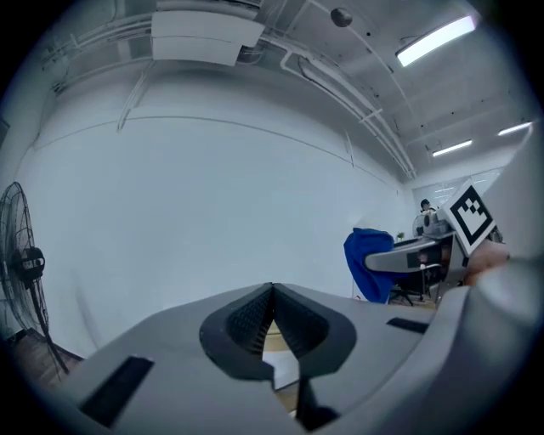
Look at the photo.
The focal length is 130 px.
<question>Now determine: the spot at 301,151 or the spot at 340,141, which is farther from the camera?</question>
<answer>spot at 340,141</answer>
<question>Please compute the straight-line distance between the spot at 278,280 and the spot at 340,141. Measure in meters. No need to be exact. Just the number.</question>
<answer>2.07</answer>
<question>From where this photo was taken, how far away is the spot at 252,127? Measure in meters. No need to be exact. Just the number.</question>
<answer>1.04</answer>
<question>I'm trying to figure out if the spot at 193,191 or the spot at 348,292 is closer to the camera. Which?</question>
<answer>spot at 193,191</answer>
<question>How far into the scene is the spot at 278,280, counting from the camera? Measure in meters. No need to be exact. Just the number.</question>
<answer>0.93</answer>
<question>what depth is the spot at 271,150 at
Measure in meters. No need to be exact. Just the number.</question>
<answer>1.09</answer>
